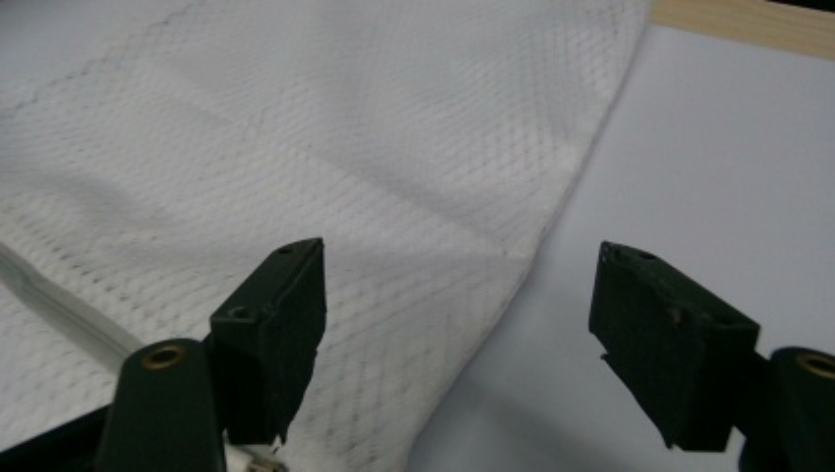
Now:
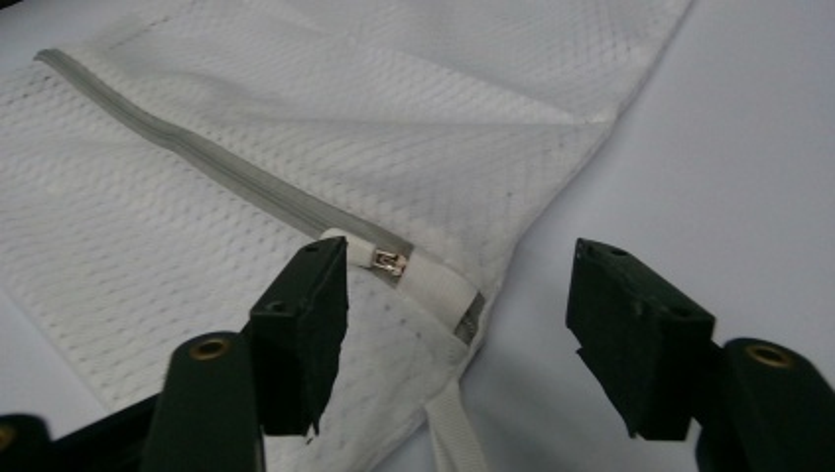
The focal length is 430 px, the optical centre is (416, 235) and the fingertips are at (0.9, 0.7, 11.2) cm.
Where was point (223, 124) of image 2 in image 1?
[87, 269]
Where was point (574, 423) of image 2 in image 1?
out of view
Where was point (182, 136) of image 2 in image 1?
[36, 283]
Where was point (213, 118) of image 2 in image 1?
[77, 257]
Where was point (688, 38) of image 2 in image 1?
[618, 131]
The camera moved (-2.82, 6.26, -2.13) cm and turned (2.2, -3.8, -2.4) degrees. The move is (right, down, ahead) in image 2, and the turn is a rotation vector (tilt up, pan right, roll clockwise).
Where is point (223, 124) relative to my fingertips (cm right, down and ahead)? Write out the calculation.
In image 1: (87, 269)
Lens distortion: small
With the camera's turn undone = (87, 269) rotated by (-2.2, 3.8, 2.4) degrees = (128, 271)
Shift in y = 271 − 124 = 147 px
Pixels from centre = 271 − 235 = 36 px
Depth = (focal length × move down − pixels from centre × move ahead) ÷ shift = (430 × 6.26 − 36 × (-2.13)) ÷ 147 = (2691.8 − (-76.68)) ÷ 147 = 2768.48 ÷ 147 = 18.8 cm
Right of the camera = (x − centre x) × depth ÷ focal length = (223 − 416) × 18.8 ÷ 430 = -8.4 cm
Down from the camera = (y − centre y) × depth ÷ focal length = (124 − 235) × 18.8 ÷ 430 = -4.9 cm
Offset = (right, down, depth) − fingertips = (-8.4, -4.9, 18.8) − (0.9, 0.7, 11.2) = (-9.3, -5.6, 7.6) cm
Between the fingers? no
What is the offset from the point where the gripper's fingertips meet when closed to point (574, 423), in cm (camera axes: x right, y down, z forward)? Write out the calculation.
In image 1: out of view, so can't triangulate
Depth ≈ 12.1 cm
Right of the camera = (x − centre x) × depth ÷ focal length = (574 − 416) × 12.1 ÷ 430 = 4.4 cm
Down from the camera = (y − centre y) × depth ÷ focal length = (423 − 235) × 12.1 ÷ 430 = 5.3 cm
Offset = (right, down, depth) − fingertips = (4.4, 5.3, 12.1) − (0.9, 0.7, 11.2) = (3.5, 4.6, 0.9) cm
Between the fingers? no
